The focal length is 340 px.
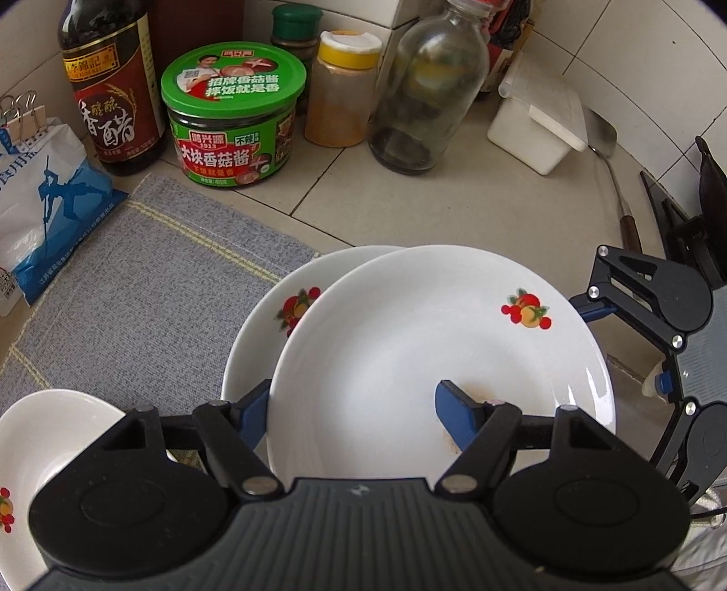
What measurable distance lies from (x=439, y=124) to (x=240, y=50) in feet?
0.544

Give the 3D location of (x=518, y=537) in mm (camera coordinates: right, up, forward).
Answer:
(27, -39, 43)

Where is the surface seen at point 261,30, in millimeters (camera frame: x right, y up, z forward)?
(-90, 252, 223)

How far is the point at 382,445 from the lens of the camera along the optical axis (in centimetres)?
14.6

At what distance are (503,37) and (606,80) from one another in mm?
353

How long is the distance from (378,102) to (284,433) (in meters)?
0.246

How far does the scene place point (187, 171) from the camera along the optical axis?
0.217 m

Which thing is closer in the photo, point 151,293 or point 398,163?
point 151,293

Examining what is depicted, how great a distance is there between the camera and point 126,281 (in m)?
0.184

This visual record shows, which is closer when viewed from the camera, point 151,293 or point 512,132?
point 151,293

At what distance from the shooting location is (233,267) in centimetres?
20.5

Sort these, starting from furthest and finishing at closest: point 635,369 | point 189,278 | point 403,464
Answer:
point 635,369, point 189,278, point 403,464

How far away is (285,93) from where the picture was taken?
181 mm

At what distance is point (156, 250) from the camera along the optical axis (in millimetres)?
197

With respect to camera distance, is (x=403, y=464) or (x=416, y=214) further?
(x=416, y=214)

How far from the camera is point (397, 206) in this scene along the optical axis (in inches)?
10.17

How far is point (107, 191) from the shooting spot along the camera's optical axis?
183mm

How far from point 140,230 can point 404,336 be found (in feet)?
0.633

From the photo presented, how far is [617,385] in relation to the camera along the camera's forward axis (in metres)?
0.242

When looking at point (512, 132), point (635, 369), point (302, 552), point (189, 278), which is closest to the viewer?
point (302, 552)

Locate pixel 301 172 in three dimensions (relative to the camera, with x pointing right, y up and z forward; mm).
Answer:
(-47, 106, 252)

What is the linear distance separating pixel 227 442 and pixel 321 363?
0.243ft

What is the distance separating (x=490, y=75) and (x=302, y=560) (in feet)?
1.554
